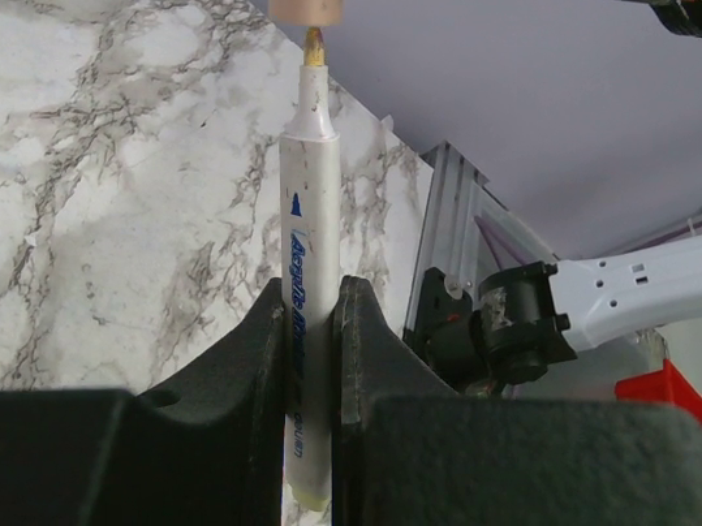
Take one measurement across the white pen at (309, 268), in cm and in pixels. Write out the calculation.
Physical size ≈ 1.1 cm
Edges: (283, 268), (337, 268)
Size in the image = 337 − 283 = 54 px
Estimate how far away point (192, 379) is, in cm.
8.2
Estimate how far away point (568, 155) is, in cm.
72.5
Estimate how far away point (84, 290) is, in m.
0.36
